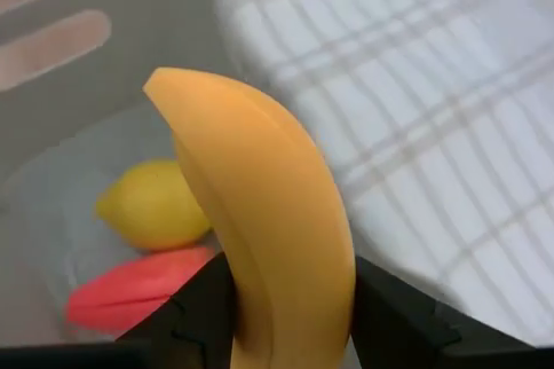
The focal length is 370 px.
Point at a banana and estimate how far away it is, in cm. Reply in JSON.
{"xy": [267, 206], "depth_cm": 8.2}
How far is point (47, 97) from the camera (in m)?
0.163
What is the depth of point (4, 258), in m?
0.185
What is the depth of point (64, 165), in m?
0.196
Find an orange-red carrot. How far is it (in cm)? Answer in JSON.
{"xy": [133, 300], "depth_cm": 15.5}
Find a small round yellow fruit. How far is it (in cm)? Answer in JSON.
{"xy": [152, 206], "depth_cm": 16.1}
